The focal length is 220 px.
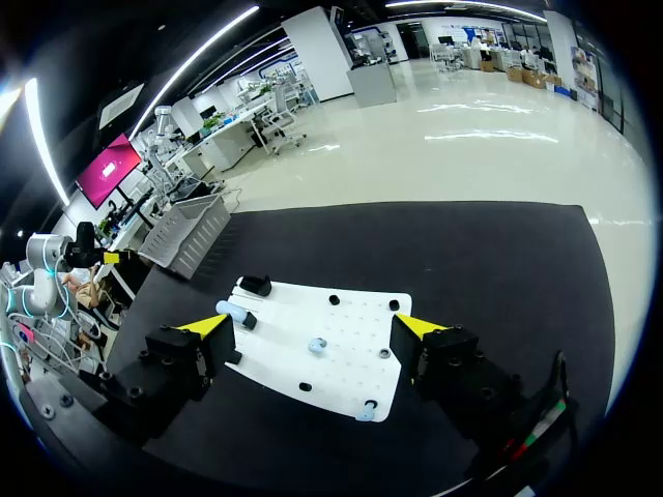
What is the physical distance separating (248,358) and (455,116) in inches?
120.85

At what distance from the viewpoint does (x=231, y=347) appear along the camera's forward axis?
9.9cm

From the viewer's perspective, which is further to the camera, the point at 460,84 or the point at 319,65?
the point at 319,65

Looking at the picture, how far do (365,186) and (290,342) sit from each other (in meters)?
1.614

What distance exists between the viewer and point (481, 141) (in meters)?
1.544

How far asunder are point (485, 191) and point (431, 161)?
0.590m

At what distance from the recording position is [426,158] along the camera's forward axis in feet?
5.431

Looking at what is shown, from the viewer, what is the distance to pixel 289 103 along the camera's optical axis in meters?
4.153

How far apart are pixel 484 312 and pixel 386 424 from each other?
0.170 m

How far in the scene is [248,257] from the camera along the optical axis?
1.408 ft

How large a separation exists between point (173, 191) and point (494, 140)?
3.736 m

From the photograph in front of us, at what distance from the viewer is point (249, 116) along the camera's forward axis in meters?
2.954

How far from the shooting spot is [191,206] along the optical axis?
2.141 feet

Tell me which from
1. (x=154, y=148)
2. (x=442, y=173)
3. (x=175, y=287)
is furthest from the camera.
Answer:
(x=154, y=148)

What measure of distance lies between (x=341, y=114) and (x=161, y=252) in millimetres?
3659

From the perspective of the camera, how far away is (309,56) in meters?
3.490

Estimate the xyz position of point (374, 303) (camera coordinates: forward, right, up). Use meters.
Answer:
(0.264, 0.070, -0.078)

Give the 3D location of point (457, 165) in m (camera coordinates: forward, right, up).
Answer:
(1.456, 1.129, 0.628)

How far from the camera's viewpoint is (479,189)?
3.960 feet

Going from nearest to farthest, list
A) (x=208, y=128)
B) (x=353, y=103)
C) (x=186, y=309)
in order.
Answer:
(x=186, y=309), (x=208, y=128), (x=353, y=103)

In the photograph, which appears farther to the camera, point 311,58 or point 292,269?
point 311,58

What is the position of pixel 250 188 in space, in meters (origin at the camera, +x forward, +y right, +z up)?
(2.560, -0.850, 0.653)
